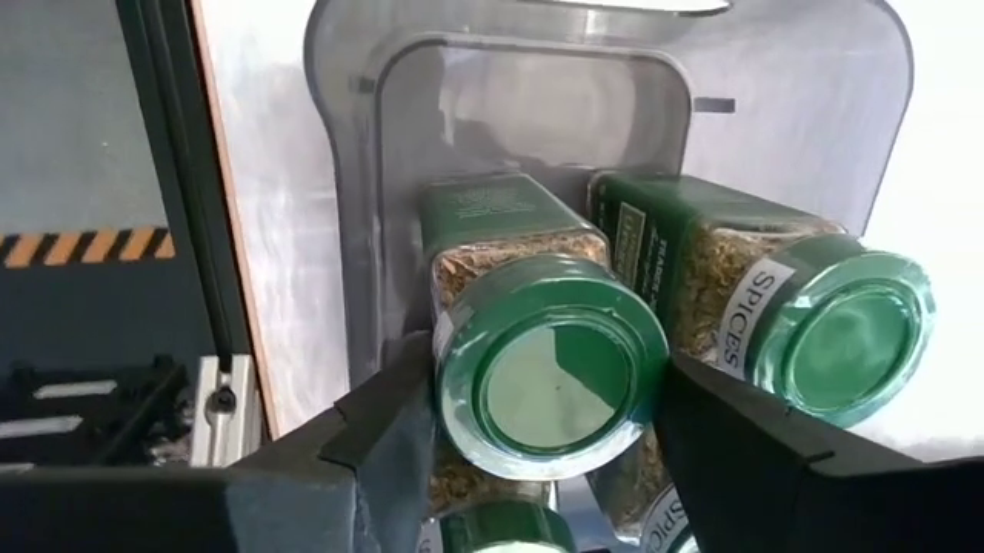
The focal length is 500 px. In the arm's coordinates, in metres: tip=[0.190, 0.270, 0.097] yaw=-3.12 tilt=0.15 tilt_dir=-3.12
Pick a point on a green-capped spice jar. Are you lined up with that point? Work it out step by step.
Green-capped spice jar: pixel (769, 307)
Where the gripper would land: (545, 364)
Offset right in the picture ~ 0.046 m
Offset up in the picture ~ 0.014 m
Picture right, in the arm's axes = (cos(yaw), sin(yaw)) = (cos(-3.12), sin(-3.12)) = (-1.000, -0.022)
Picture up, in the arm's axes = (-sin(yaw), cos(yaw)) = (0.022, -1.000)
Move = offset right * picture right + offset up * picture up = 0.046 * (-1.000, -0.022) + 0.014 * (0.022, -1.000) = (-0.046, -0.015) m
Target = tip + move = (0.190, 0.270) + (-0.046, -0.015) = (0.144, 0.255) m
Distance to move = sqrt((-0.046)**2 + (-0.015)**2) = 0.048 m
Lined up (within 0.02 m)? 0.048 >= 0.02, so no
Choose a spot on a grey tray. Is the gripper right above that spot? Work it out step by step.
Grey tray: pixel (354, 169)
Where the gripper would land: (545, 364)
Offset right in the picture ~ -0.048 m
Offset up in the picture ~ 0.028 m
Picture right, in the arm's axes = (cos(yaw), sin(yaw)) = (cos(-3.12), sin(-3.12)) = (-1.000, -0.022)
Picture up, in the arm's axes = (-sin(yaw), cos(yaw)) = (0.022, -1.000)
Move = offset right * picture right + offset up * picture up = -0.048 * (-1.000, -0.022) + 0.028 * (0.022, -1.000) = (0.049, -0.027) m
Target = tip + move = (0.190, 0.270) + (0.049, -0.027) = (0.239, 0.243) m
Distance to move = sqrt(0.049**2 + (-0.027)**2) = 0.056 m
Lined up (within 0.02 m)? 0.056 >= 0.02, so no
